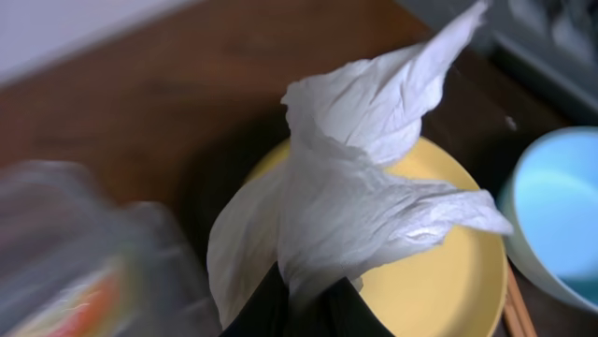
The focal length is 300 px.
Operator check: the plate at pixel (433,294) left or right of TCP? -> right
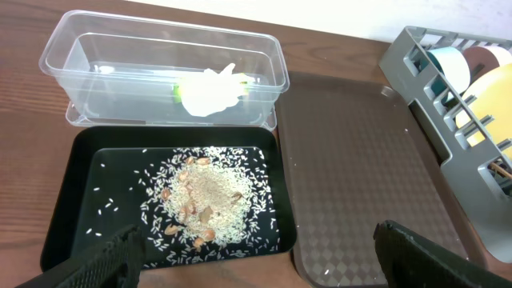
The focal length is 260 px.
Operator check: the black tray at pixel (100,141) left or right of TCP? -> left
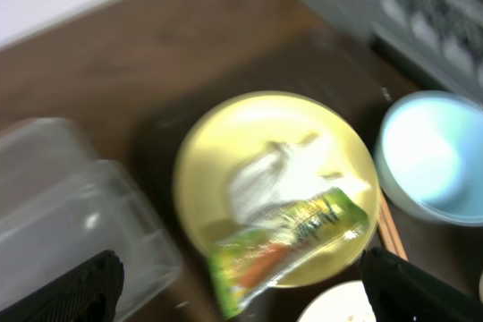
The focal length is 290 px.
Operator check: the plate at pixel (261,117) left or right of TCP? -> right
